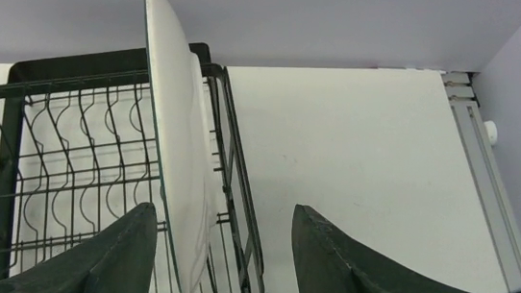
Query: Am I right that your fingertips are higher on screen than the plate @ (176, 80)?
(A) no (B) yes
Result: A
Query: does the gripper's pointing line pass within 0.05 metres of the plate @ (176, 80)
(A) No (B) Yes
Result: B
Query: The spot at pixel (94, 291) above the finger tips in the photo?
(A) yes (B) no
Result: B
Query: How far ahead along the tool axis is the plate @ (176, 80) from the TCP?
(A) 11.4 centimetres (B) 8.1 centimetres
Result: B
